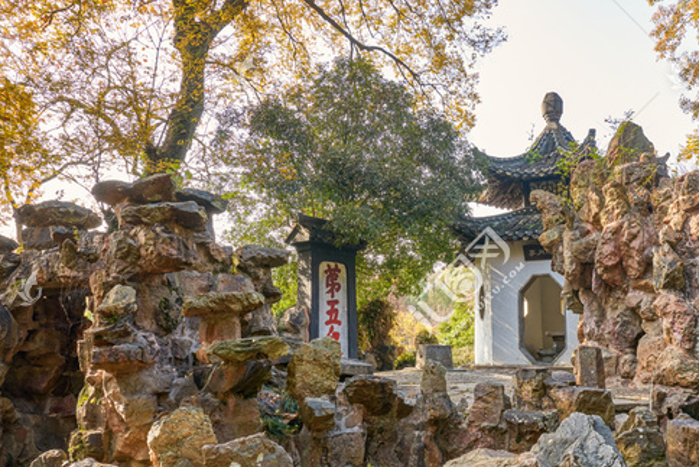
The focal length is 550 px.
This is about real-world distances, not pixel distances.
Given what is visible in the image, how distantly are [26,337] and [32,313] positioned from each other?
30cm

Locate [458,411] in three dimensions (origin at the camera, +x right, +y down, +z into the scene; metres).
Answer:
(1.31, 2.13, 6.30)

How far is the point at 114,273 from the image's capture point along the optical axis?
636cm

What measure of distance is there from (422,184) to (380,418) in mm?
9430

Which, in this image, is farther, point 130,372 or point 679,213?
point 679,213

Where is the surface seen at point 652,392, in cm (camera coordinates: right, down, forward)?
(484, 254, 788)

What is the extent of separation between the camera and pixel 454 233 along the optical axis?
16882 millimetres

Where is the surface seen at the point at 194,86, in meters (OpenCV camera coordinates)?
(-2.97, -2.92, 12.49)

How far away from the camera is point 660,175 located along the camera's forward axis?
10.3 m

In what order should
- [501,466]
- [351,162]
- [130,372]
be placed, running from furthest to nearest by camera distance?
[351,162] > [130,372] > [501,466]

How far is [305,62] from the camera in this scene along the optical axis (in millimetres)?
14685

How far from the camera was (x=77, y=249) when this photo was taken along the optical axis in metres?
7.28

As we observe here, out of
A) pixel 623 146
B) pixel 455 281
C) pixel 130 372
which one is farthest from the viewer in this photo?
pixel 455 281

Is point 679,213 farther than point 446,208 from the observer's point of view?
No

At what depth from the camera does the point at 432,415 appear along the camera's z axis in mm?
5929

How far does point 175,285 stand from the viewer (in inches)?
273

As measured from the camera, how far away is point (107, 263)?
254 inches

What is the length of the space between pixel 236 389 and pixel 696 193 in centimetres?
799

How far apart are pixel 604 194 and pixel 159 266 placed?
8182 millimetres

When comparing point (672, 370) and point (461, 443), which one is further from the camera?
point (672, 370)

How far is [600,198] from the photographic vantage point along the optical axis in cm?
1056

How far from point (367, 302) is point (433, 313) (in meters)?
10.3

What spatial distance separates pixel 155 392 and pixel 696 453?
648 cm
